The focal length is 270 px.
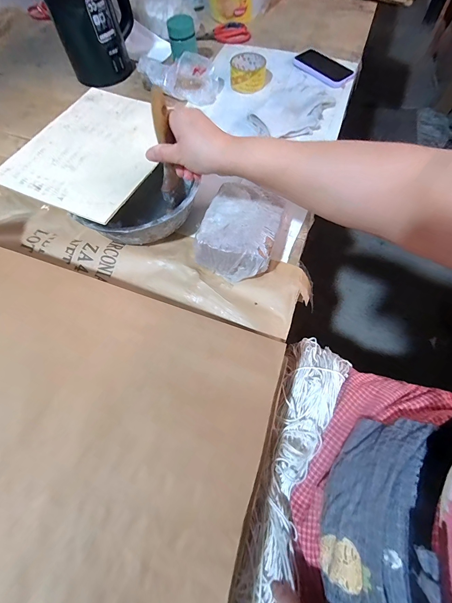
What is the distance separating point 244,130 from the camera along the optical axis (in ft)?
2.025

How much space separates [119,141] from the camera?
47.5 centimetres

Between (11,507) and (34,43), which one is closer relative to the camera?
(11,507)

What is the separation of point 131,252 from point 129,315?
0.147 meters

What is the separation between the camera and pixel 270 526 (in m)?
0.383

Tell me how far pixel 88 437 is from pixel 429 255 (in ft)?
1.317

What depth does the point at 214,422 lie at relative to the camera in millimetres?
324

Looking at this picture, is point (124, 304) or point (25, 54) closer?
point (124, 304)

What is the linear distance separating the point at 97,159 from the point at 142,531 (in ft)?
1.685

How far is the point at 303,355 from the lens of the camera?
0.477m

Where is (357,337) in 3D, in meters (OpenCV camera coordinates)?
(0.526, 0.141, 1.091)

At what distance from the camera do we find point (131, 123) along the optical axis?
49.5cm

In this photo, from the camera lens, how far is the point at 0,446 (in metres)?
0.276

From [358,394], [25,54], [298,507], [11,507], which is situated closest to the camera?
[11,507]

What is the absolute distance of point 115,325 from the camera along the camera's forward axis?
13.65 inches

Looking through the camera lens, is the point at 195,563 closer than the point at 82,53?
Yes

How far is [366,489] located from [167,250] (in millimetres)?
416

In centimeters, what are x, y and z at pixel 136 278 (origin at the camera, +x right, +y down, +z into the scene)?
(-14.5, -3.8, 44.6)

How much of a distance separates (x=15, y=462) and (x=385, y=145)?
19.04 inches

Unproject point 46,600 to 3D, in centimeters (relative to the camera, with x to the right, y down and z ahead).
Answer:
(-15.6, 25.9, 24.1)

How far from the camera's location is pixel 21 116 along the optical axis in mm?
662

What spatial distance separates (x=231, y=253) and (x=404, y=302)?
1028 mm

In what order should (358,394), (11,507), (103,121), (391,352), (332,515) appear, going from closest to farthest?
(11,507) < (332,515) < (358,394) < (103,121) < (391,352)
